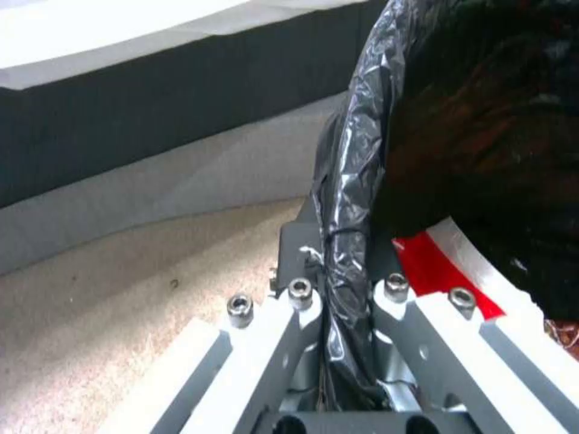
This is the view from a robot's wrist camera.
Question: Which of the point at (143, 126) and the point at (167, 285) is at the greater distance from the camera?
Answer: point at (167, 285)

Question: What is the direct line distance between the point at (403, 71) and the point at (143, 126), in cm? Leave out the unit.
Answer: 41.5

Question: In terms of depth, which comes first from the camera: the point at (537, 229) or the point at (403, 71)?
Answer: point at (403, 71)

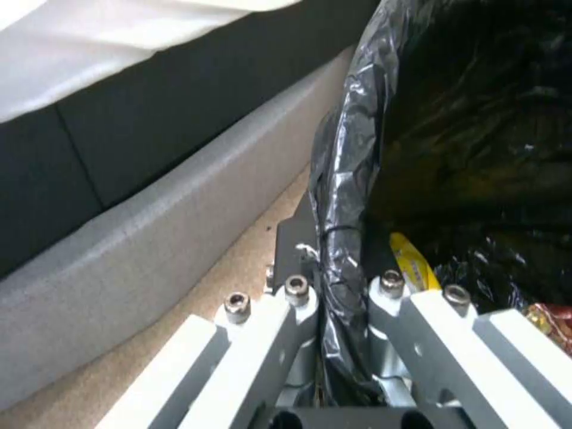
Question: Which of the point at (491, 141) and the point at (507, 39) is at the greater distance from the camera?
Answer: point at (491, 141)

Question: What is the direct line distance between the point at (507, 207) and the point at (145, 95), in cm? Leave out the unit.
Answer: 37.5

Question: In terms of depth, which comes first from the camera: the point at (267, 227) or the point at (507, 207)?
Answer: point at (507, 207)

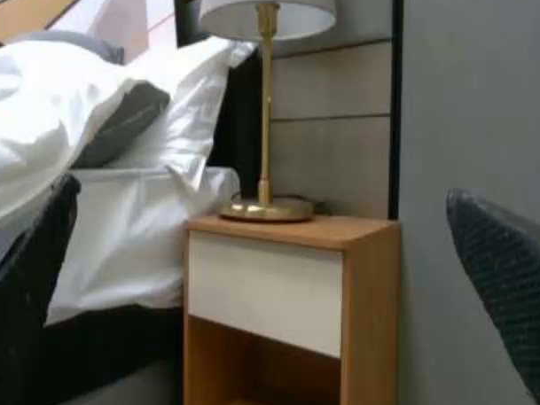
Question: Which of the point at (411, 399) and the point at (19, 284) is at the greater distance from the camera?
Answer: point at (411, 399)

Question: What is the direct line distance between the point at (19, 284) and the point at (314, 27), in cm? Leave out the unit.
Answer: 96.6

Question: In terms of depth, which comes first from the camera: the point at (314, 27) or the point at (105, 27)?
Answer: point at (314, 27)

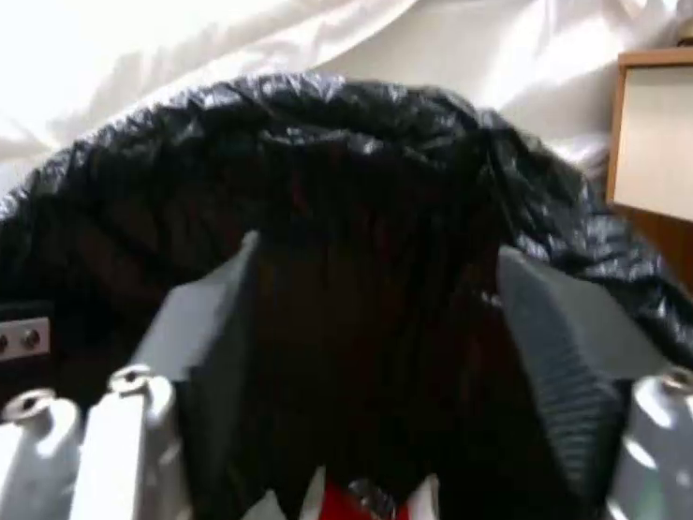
Question: Which of the point at (623, 12) and the point at (40, 156) is at the greater distance from the camera?
Answer: point at (623, 12)

Question: What is the direct line distance between the point at (510, 219) and the point at (637, 181), in cm? Leave out the unit.
Answer: 60.9

Question: In terms of depth, which comes first from the camera: the point at (510, 219) or the point at (613, 423)?
Answer: point at (613, 423)

